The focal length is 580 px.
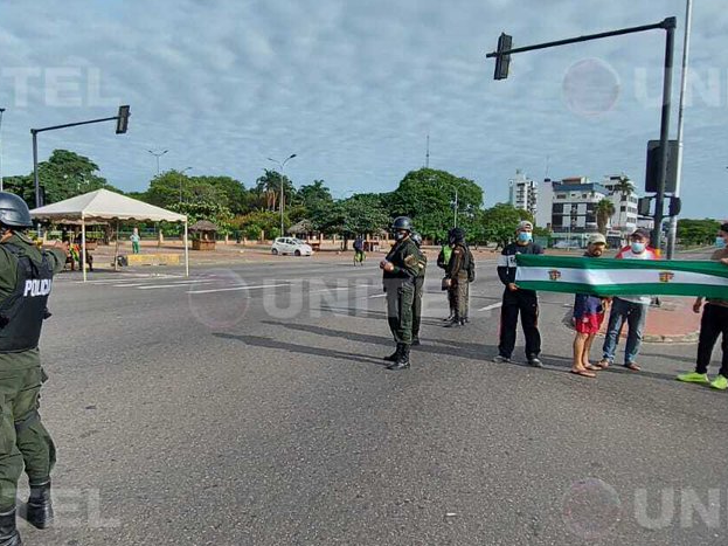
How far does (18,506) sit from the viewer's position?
9.66 ft

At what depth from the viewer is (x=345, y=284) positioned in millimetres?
18175

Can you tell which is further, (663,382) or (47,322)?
(47,322)

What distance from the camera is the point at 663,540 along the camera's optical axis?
9.96ft

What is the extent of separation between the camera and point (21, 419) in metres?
2.67

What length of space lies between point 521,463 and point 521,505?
640 mm

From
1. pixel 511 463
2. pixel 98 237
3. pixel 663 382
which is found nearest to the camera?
pixel 511 463

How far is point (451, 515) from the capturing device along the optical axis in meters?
3.17

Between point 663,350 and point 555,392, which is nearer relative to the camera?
point 555,392

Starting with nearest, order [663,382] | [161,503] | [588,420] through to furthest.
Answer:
[161,503] → [588,420] → [663,382]

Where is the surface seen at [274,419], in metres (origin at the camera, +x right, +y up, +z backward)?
(-0.75, -1.20, -4.64)

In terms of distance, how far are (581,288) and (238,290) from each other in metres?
10.2

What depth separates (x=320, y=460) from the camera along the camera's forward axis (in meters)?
3.83

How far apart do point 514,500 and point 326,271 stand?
2125cm

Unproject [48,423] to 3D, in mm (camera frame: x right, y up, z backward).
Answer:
(-2446, -1169, -4246)

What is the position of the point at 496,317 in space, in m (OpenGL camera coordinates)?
(2.53, -0.88, -11.46)

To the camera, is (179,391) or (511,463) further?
(179,391)

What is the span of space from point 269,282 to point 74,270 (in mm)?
8496

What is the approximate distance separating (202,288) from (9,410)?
13242 mm

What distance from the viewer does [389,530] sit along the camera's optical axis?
2.96 m

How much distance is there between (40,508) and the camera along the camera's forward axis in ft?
9.09

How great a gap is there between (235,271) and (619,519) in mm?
21062

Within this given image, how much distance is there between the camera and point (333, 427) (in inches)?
178
